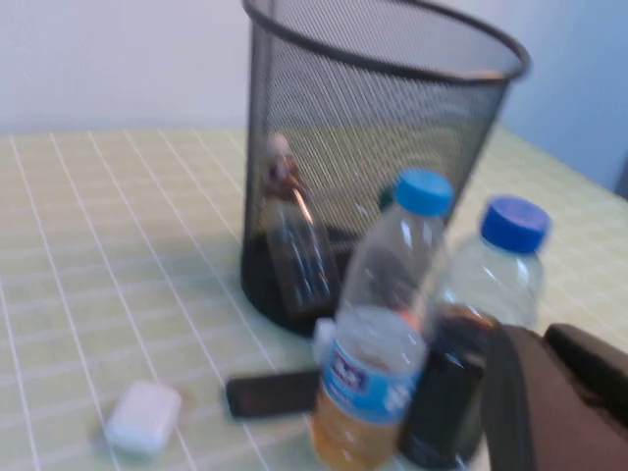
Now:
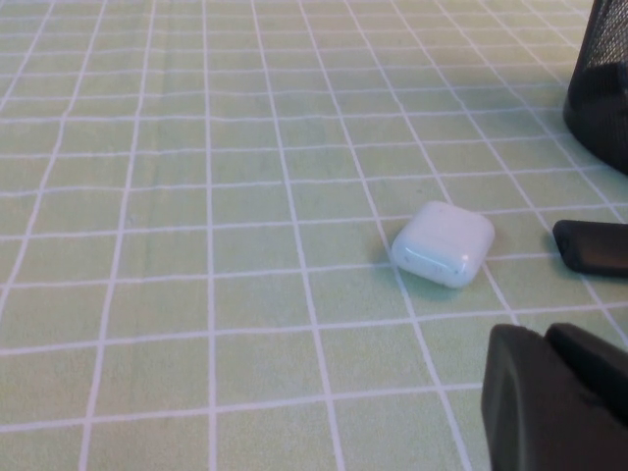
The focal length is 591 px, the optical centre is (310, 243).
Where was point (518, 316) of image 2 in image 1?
[198, 463]
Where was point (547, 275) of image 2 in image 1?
[219, 423]
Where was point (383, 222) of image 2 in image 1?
[100, 402]
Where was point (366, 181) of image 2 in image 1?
[86, 363]
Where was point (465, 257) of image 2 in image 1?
[159, 429]
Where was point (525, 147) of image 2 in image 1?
[211, 310]
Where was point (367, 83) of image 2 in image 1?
[87, 261]
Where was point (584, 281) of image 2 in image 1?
[244, 425]
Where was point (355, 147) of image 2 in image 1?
[77, 330]
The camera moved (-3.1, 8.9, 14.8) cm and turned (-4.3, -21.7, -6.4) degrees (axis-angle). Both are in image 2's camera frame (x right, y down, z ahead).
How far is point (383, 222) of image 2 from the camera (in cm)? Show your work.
Same point in image 1: (100, 402)
Lens distortion: small
With the camera's turn undone = (100, 402) rotated by (4.3, 21.7, 6.4) degrees = (321, 336)
Shift in y = 336 - 222 = 114 px
Pixels from centre = 336 - 243 = 93 px
Depth = (focal length * move down - pixels from centre * move ahead) / shift = (591 * 8.9 - 93 * 14.8) / 114 = (5259.9 - 1376.4) / 114 = 3883.5 / 114 = 34.1 cm
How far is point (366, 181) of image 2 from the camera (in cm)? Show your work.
Same point in image 1: (86, 363)
Lens distortion: small
With the camera's turn undone = (86, 363) rotated by (4.3, 21.7, 6.4) degrees = (312, 299)
Shift in y = 299 - 181 = 118 px
Pixels from centre = 299 - 243 = 56 px
Depth = (focal length * move down - pixels from centre * move ahead) / shift = (591 * 8.9 - 56 * 14.8) / 118 = (5259.9 - 828.8) / 118 = 4431.1 / 118 = 37.6 cm
